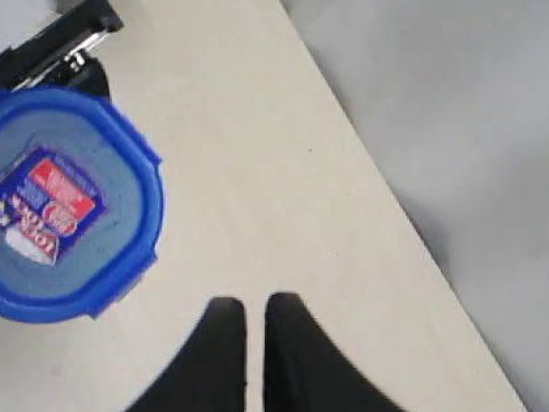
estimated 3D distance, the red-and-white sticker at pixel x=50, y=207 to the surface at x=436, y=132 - 40 centimeters
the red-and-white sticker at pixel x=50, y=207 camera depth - 22 centimeters
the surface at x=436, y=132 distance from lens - 55 centimeters
